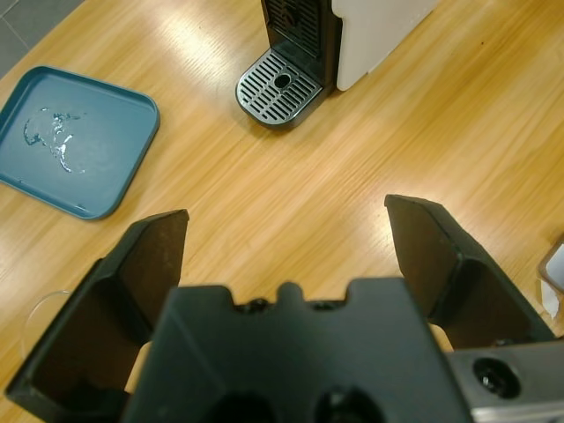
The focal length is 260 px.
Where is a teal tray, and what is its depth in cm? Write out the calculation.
Location: (70, 141)
Edges: (41, 200), (96, 81)
Size in the image = sqrt((96 - 41)^2 + (200 - 81)^2) = 131 px
Physical size ≈ 17.0 cm
Depth = focal length * physical size / size in the image = 260 * 17.0 / 131 = 33.7 cm
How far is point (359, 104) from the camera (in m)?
0.307
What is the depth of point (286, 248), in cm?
28.3
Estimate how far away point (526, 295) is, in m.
0.252
